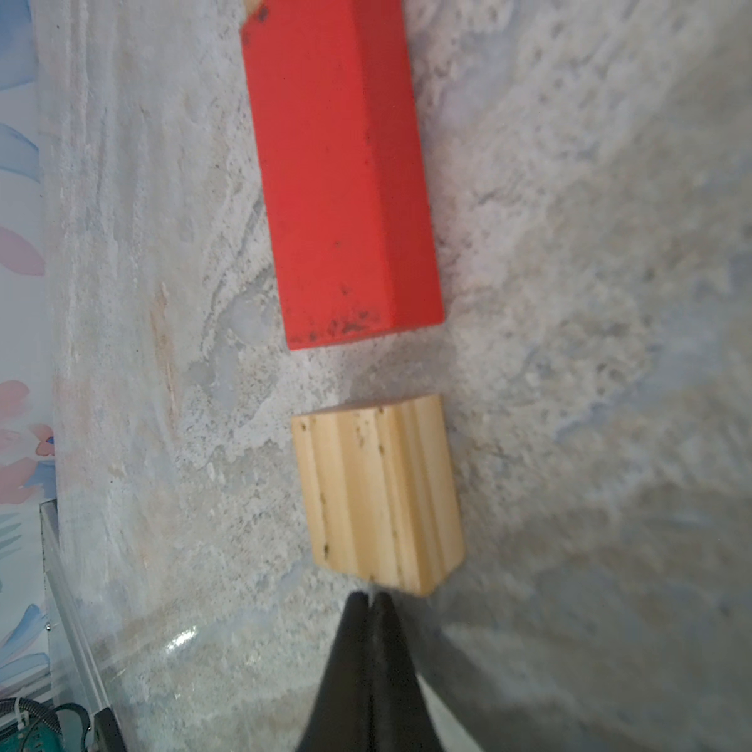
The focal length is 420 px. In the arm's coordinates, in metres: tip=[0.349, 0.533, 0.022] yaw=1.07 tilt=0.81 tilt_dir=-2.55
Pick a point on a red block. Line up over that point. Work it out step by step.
Red block: pixel (339, 162)
Going straight down, the gripper lands at: (385, 609)
Offset right in the picture ~ 0.007 m, after correcting for the viewing angle (in raw pixels, the point is left of the landing spot)
Offset up in the picture ~ 0.086 m
Picture right, in the arm's axes = (cos(yaw), sin(yaw)) = (cos(1.07), sin(1.07)) = (0.480, 0.877)
Picture up, in the arm's axes = (-sin(yaw), cos(yaw)) = (-0.877, 0.480)
Move = offset right * picture right + offset up * picture up = 0.007 * (0.480, 0.877) + 0.086 * (-0.877, 0.480) = (-0.072, 0.047) m
Goal = tip + move = (0.349, 0.533) + (-0.072, 0.047) = (0.277, 0.580) m
Length of the move = sqrt((-0.072)**2 + 0.047**2) = 0.086 m
Lined up already (within 0.02 m)? 0.086 >= 0.02, so no
